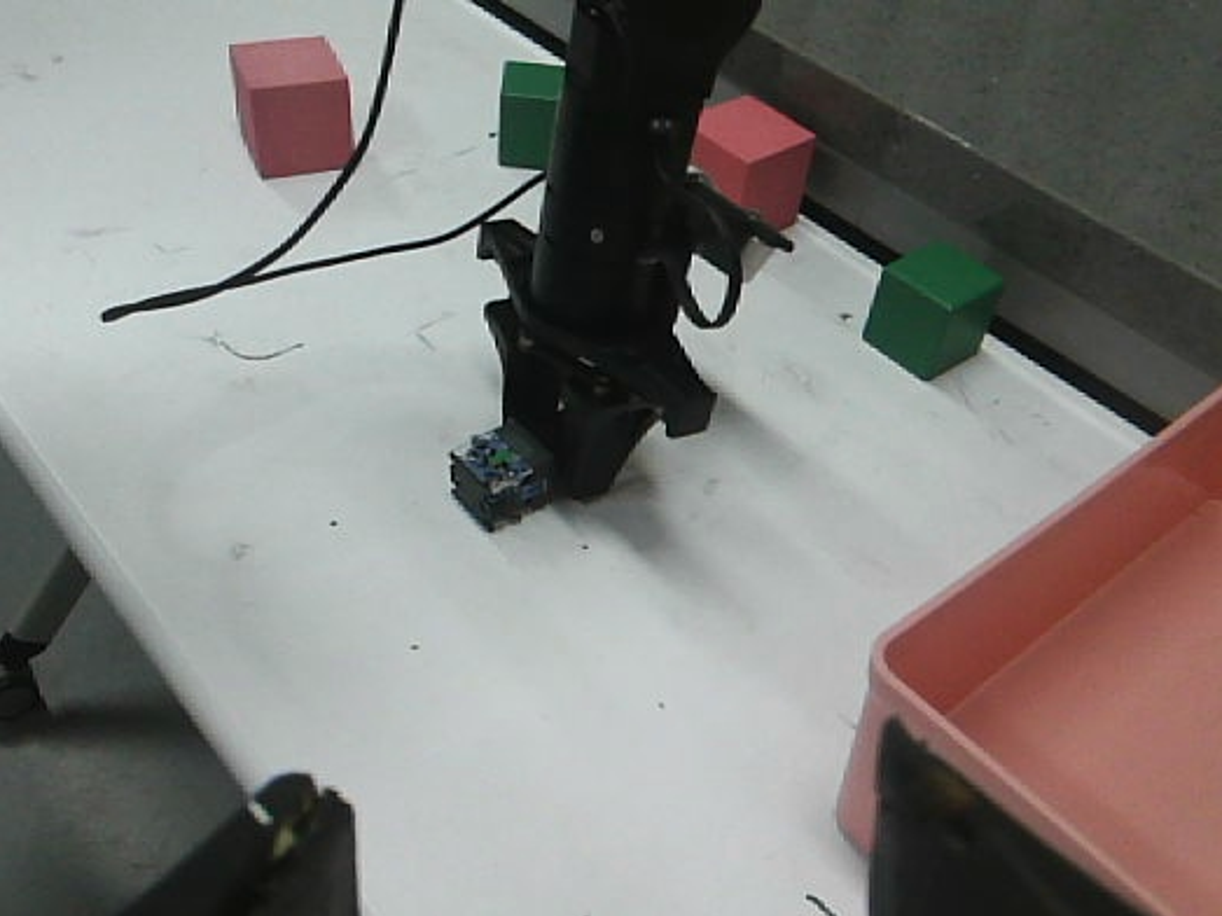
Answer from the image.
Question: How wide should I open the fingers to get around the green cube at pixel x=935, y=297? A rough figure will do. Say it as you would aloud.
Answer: six centimetres

